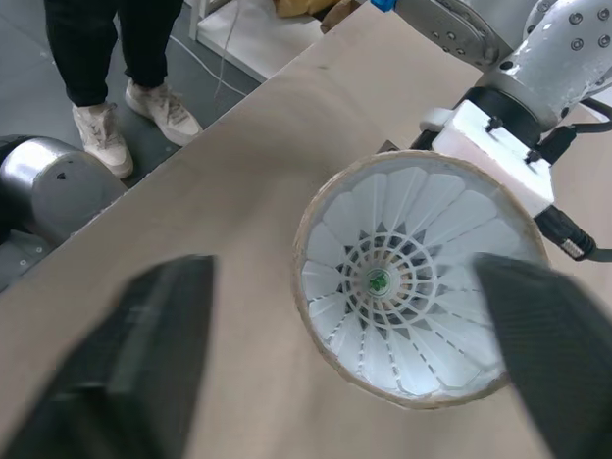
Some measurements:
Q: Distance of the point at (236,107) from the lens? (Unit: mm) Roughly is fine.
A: 291 millimetres
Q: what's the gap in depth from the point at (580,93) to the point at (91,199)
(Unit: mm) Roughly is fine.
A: 177 millimetres
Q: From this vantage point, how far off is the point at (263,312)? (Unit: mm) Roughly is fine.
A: 229 millimetres
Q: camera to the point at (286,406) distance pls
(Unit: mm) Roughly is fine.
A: 211 millimetres
